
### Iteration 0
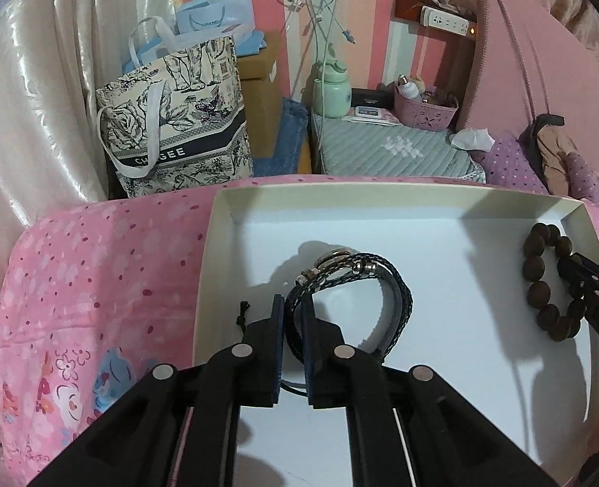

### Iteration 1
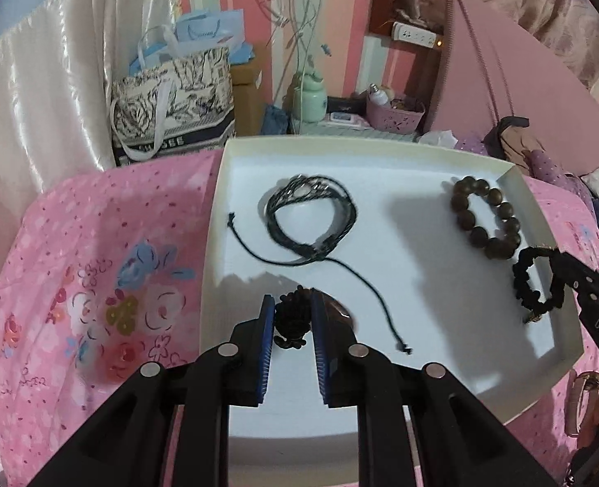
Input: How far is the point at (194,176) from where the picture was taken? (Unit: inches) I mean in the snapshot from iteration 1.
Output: 7.9
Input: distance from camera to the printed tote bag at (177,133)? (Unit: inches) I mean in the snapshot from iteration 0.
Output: 12.8
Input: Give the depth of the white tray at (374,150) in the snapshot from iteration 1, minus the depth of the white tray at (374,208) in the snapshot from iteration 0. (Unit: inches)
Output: 2.7
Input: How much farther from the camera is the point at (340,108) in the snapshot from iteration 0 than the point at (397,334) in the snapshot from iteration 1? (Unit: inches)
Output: 19.3
